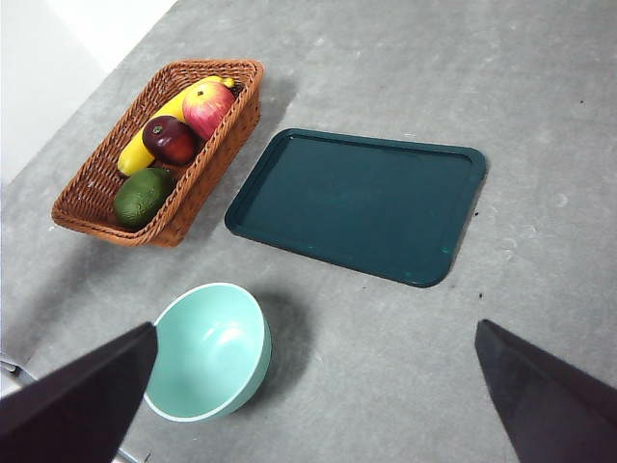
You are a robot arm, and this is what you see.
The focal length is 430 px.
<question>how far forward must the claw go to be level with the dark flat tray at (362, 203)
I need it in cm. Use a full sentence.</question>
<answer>The forward offset of the dark flat tray at (362, 203) from the gripper's fingertips along the tool axis is 34.1 cm.</answer>
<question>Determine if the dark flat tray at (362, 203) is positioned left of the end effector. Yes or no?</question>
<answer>No.</answer>
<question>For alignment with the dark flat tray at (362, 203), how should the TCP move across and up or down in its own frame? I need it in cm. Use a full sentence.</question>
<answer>To line the gripper up with the dark flat tray at (362, 203) in its own frame, it should move 4.9 cm right and 6.9 cm down.</answer>
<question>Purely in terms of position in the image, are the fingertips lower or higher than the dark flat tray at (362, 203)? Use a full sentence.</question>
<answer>In the image, the fingertips appear lower than the dark flat tray at (362, 203).</answer>
